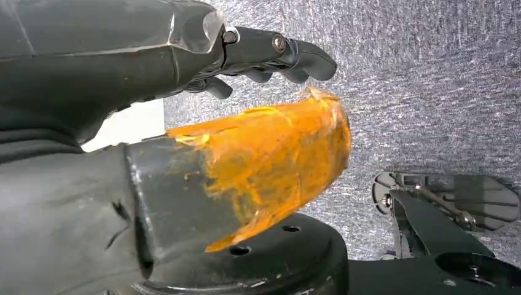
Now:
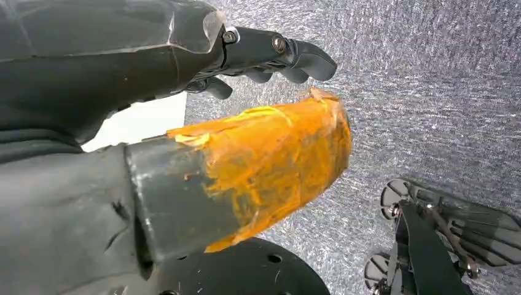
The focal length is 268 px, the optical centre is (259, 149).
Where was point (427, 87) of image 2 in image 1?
[384, 84]
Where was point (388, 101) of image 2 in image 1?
[354, 104]
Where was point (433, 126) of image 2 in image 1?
[399, 116]
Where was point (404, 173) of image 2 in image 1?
[387, 166]
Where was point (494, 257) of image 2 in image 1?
[491, 220]
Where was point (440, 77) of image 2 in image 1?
[392, 72]
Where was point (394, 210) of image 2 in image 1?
[387, 201]
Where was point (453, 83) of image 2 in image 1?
[404, 74]
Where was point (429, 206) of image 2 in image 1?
[417, 187]
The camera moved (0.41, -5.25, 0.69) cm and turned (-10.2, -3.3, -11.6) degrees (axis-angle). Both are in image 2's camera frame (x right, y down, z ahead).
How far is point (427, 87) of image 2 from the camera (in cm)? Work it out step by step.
Match in image 1: (384, 84)
Lens distortion: small
Corrected for the turn = (384, 84) rotated by (10.2, 3.3, 11.6) degrees = (427, 59)
Disparity in y = 59 - 87 = -28 px
Pixels from centre = 59 - 149 = -90 px
Depth = (focal length · move down - pixels from centre · move ahead) / disparity = (268 · (-5.25) - (-90) · 0.69) / (-28) = (-1407 - (-62.1)) / (-28) = -1344.9 / (-28) = 48.0 cm
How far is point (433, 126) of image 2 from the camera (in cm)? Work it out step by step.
Match in image 1: (399, 116)
Lens distortion: small
Corrected for the turn = (399, 116) rotated by (10.2, 3.3, 11.6) degrees = (433, 97)
Disparity in y = 97 - 126 = -29 px
Pixels from centre = 97 - 149 = -52 px
Depth = (focal length · move down - pixels from centre · move ahead) / disparity = (268 · (-5.25) - (-52) · 0.69) / (-29) = (-1407 - (-35.88)) / (-29) = -1371.12 / (-29) = 47.3 cm
